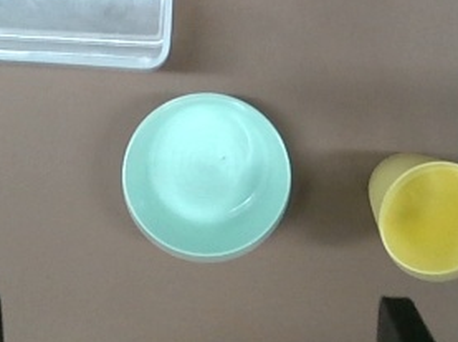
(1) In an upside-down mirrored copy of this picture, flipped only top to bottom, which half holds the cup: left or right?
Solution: right
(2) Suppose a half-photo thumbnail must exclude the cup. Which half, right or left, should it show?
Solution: left
